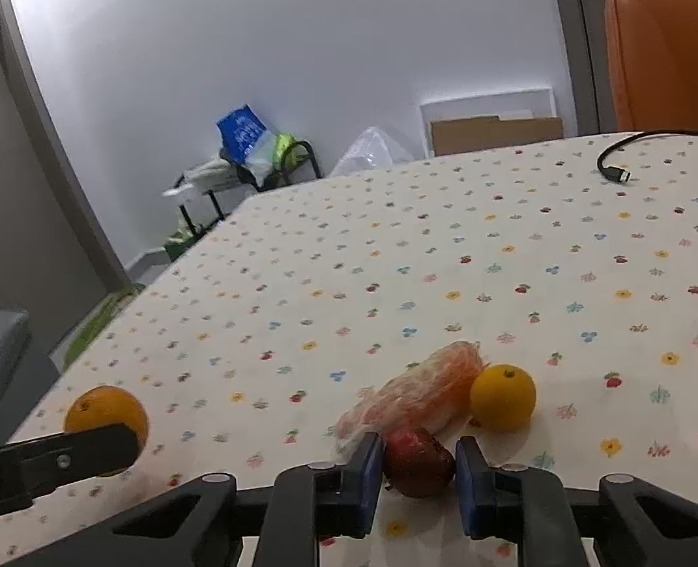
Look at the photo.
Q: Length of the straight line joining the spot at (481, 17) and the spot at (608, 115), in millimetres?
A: About 514 mm, straight-line.
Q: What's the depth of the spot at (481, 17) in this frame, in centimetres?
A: I'd say 135.2 cm.
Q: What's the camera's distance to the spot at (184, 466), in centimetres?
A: 21.2 cm from the camera.
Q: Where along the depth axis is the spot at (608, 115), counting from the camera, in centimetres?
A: About 133.7 cm.
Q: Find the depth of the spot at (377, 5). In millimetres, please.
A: Roughly 1454 mm from the viewpoint.
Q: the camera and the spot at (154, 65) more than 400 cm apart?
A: No.
